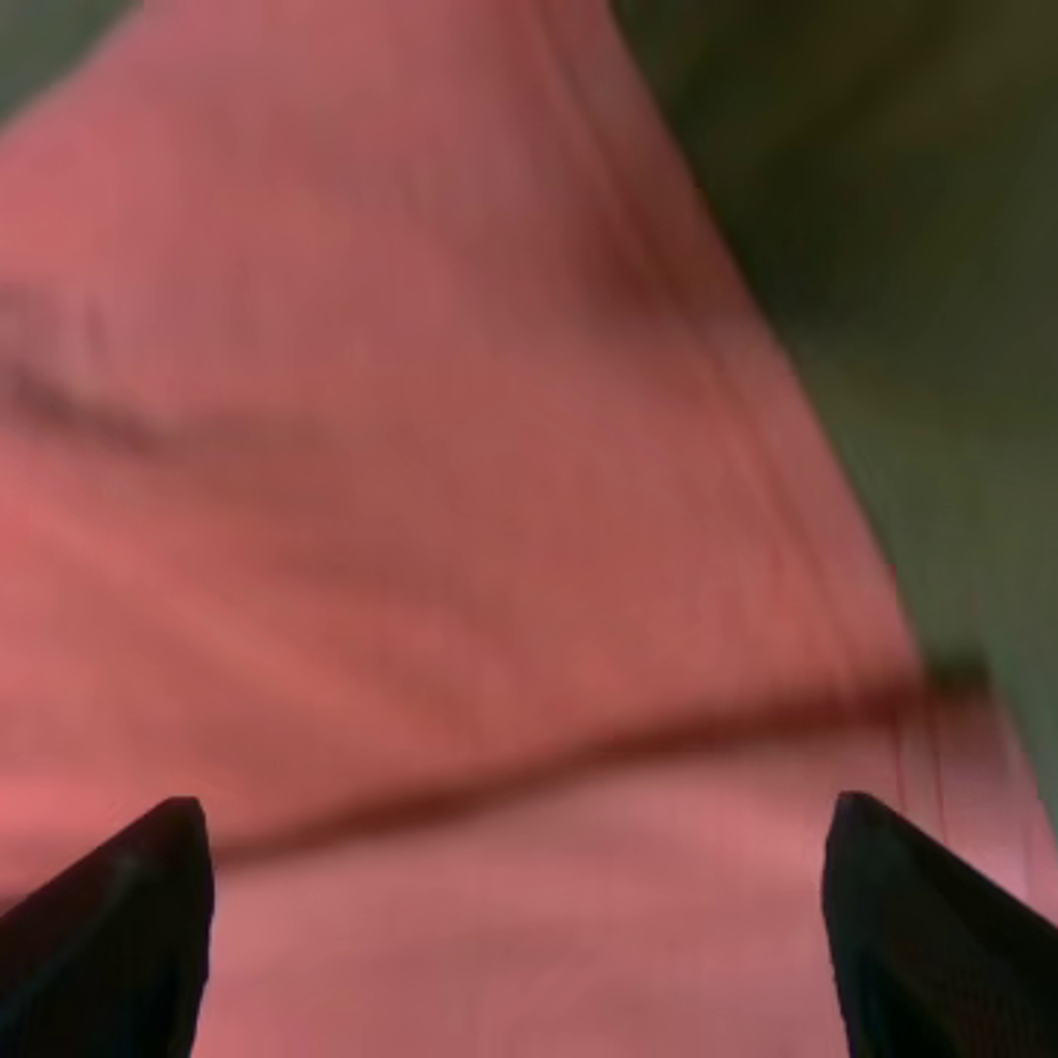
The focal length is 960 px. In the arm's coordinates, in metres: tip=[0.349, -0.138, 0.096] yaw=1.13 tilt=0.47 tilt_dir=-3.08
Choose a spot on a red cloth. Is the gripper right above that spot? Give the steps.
Red cloth: at (236, 468)
Going straight down, the gripper lands at: (637, 685)
Gap right in the image ≈ -0.092 m
Gap up in the image ≈ 0.046 m
Image right, in the arm's axes = (cos(yaw), sin(yaw)) = (cos(1.13), sin(1.13)) = (0.427, 0.904)
Image up, in the arm's axes = (-sin(yaw), cos(yaw)) = (-0.904, 0.427)
Move = gap right × image right + gap up × image up = -0.092 × (0.427, 0.904) + 0.046 × (-0.904, 0.427) = (-0.081, -0.064) m
Target = tip + move = (0.349, -0.138) + (-0.081, -0.064) = (0.268, -0.202) m
Length of the move = √((-0.081)² + (-0.064)²) = 0.103 m
Lined up (within 0.02 m)? 0.103 ≥ 0.02, so no
